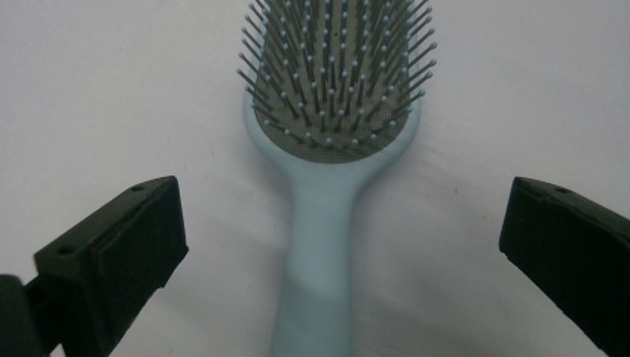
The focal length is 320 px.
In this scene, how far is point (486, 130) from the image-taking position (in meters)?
0.141

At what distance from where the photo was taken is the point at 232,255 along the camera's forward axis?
0.416 ft

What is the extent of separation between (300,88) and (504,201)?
92mm

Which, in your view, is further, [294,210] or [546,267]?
[294,210]

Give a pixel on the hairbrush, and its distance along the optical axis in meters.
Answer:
(327,185), 0.116 meters

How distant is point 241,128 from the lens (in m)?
0.147

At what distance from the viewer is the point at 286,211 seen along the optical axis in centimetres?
13.2

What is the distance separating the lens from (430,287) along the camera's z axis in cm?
11.9

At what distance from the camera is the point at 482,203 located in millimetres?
129

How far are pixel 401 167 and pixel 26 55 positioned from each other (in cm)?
20.0

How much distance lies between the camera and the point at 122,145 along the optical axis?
147mm

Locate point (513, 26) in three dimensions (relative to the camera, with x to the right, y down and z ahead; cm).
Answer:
(10.1, -7.7, 16.2)

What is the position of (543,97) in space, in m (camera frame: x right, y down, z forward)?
(0.104, -0.037, 0.146)

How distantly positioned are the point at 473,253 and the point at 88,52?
0.207 m

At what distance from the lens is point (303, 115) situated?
0.396 ft

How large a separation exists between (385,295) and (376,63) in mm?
86

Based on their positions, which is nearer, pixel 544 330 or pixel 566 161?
pixel 544 330

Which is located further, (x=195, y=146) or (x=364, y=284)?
(x=195, y=146)
